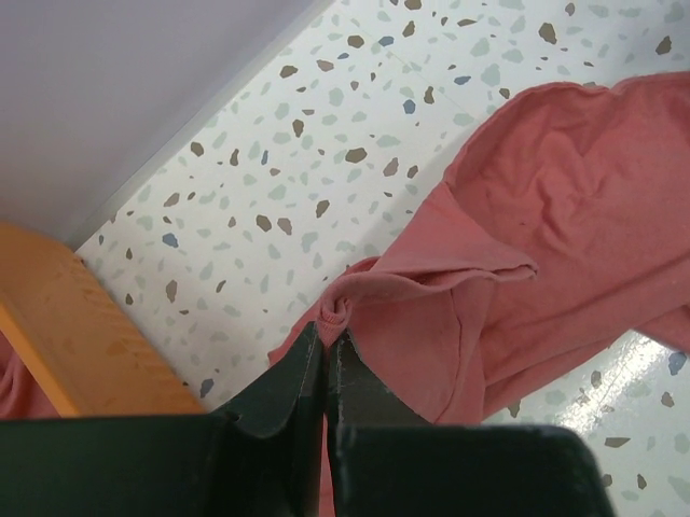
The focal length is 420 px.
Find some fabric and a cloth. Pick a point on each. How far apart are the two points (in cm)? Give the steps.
Fabric: pixel (23, 399), depth: about 33.7 cm
Cloth: pixel (571, 183), depth: about 35.8 cm
Difference in the image plane: about 48.9 cm
Depth difference = 35.8 - 33.7 = 2.1 cm
Total distance = sqrt(difference in the image plane^2 + depth difference^2) = sqrt(48.9^2 + 2.1^2) = 48.9 cm
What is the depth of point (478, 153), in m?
0.347
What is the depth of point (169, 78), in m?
0.428
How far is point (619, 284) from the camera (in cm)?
33.2
